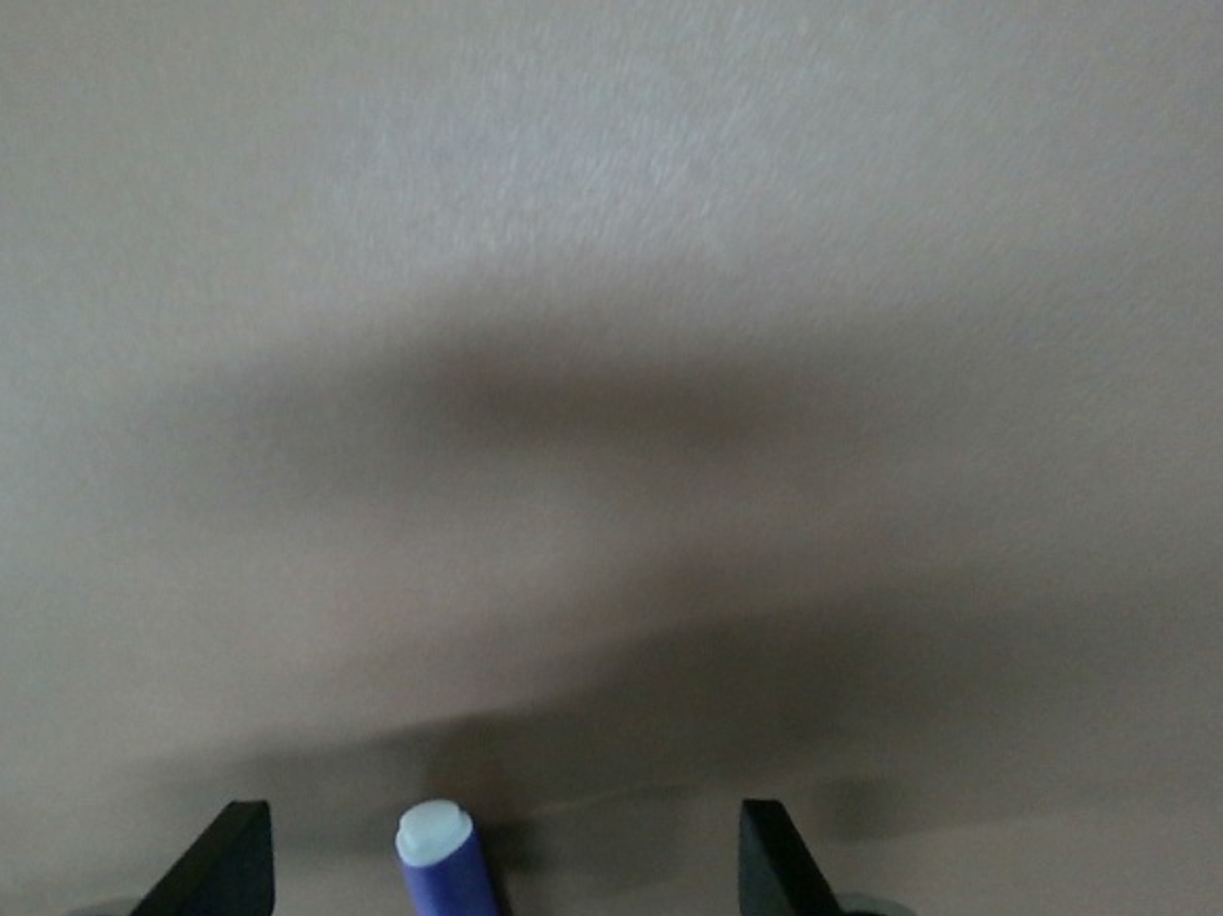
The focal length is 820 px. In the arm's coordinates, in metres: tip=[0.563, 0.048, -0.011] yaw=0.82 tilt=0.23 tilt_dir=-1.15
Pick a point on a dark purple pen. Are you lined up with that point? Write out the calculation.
Dark purple pen: pixel (459, 906)
Going straight down, the gripper lands at: (505, 821)
Error right in the picture ~ -0.007 m
Error up in the picture ~ -0.008 m
Picture right, in the arm's axes = (cos(yaw), sin(yaw)) = (cos(0.82), sin(0.82)) = (0.682, 0.731)
Picture up, in the arm's axes = (-sin(yaw), cos(yaw)) = (-0.731, 0.682)
Move = error right * picture right + error up * picture up = -0.007 * (0.682, 0.731) + (-0.008) * (-0.731, 0.682) = (0.001, -0.011) m
Goal = tip + move = (0.563, 0.048) + (0.001, -0.011) = (0.564, 0.037) m
Distance to move = sqrt(0.001**2 + (-0.011)**2) = 0.011 m
Lined up (within 0.02 m)? 0.011 < 0.02, so yes
